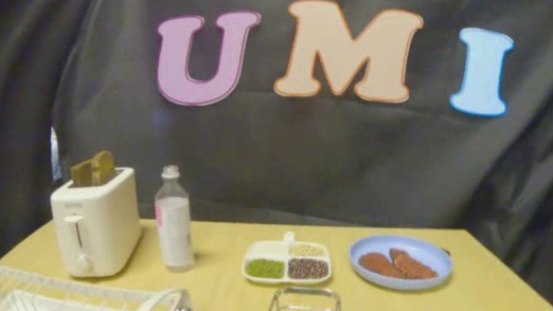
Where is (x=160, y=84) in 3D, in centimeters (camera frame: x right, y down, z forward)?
(-36.8, -25.6, 98.4)

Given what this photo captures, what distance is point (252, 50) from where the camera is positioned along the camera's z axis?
0.933 m

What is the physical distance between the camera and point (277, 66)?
3.030 feet

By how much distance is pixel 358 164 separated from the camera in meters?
0.897

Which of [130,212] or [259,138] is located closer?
[130,212]

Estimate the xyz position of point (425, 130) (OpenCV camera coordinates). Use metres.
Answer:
(0.384, -0.085, 0.861)

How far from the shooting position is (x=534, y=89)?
2.601 feet

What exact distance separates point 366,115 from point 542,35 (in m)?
0.648

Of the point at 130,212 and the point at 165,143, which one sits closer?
the point at 130,212

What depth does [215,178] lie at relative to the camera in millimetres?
969

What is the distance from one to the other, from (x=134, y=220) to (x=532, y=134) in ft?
3.494

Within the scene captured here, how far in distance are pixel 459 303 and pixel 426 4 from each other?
2.951ft

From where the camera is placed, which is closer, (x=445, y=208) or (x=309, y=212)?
(x=445, y=208)

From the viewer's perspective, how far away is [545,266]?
79.4 centimetres

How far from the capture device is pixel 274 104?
3.048 ft

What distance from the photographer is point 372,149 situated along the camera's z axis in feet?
2.912

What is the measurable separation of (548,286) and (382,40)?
39.75 inches

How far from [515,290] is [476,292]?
8.6 cm

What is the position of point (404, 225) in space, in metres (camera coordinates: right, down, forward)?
(0.338, 0.214, 0.859)

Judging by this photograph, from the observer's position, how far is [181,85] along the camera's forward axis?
3.192ft

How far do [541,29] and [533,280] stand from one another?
98.5cm
